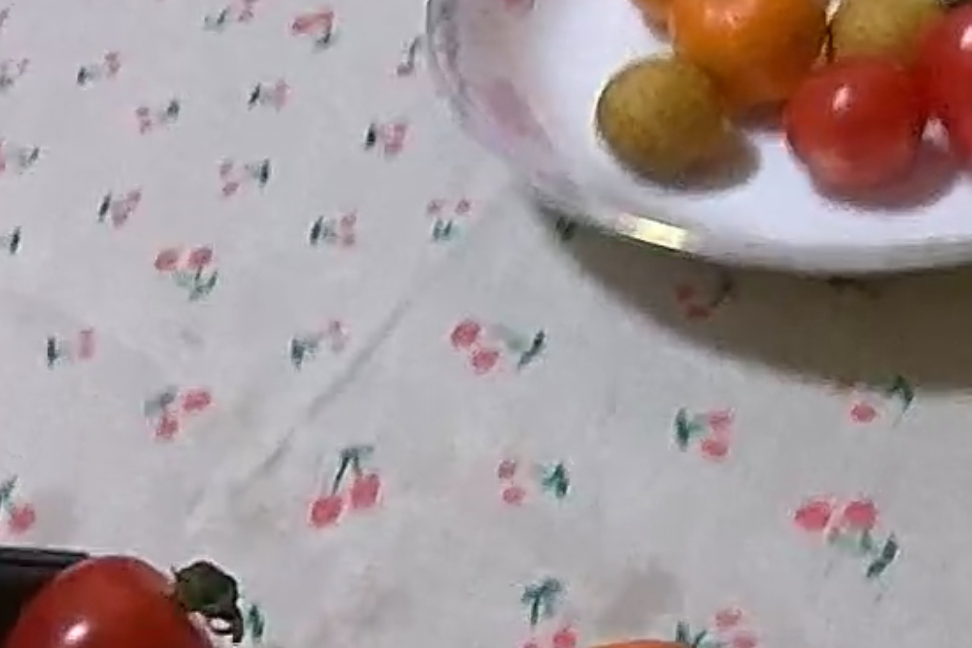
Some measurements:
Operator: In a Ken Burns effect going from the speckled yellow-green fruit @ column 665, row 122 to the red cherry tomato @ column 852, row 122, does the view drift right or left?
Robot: Right.
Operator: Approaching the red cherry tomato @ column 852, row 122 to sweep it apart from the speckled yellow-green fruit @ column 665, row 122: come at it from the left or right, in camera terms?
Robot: Left.
